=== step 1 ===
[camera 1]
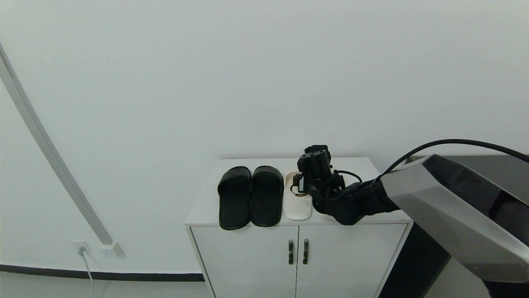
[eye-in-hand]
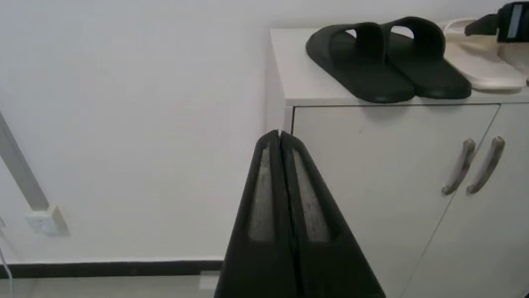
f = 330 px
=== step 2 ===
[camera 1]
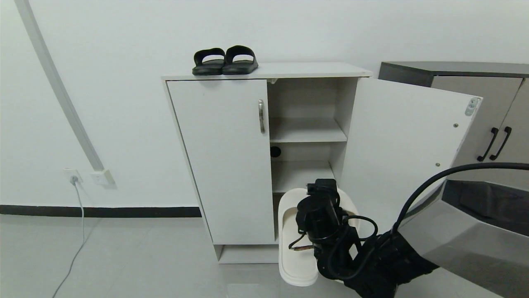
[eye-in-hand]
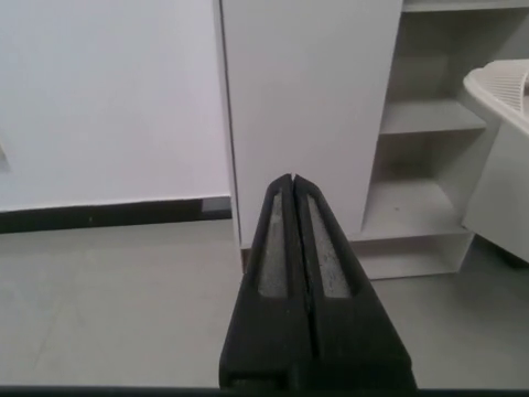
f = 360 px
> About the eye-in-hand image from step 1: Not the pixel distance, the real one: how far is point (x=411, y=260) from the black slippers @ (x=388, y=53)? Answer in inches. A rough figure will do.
Roughly 16 inches.
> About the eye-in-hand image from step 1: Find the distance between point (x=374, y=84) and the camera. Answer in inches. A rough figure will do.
The depth is 15 inches.
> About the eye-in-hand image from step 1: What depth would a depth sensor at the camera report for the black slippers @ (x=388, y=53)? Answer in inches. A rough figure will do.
I'd estimate 18 inches.
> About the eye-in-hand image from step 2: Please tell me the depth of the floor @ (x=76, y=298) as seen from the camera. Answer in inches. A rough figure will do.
Approximately 33 inches.
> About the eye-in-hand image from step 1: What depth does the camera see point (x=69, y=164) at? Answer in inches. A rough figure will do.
Estimated at 30 inches.
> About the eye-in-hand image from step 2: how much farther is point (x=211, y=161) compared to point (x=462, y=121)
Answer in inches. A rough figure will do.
Close to 9 inches.
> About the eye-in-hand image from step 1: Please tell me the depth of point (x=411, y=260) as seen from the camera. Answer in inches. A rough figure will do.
The depth is 24 inches.
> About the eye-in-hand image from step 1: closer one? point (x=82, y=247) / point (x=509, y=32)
Point (x=509, y=32), it seems.
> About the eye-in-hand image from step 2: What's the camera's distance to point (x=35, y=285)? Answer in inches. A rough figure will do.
Roughly 34 inches.
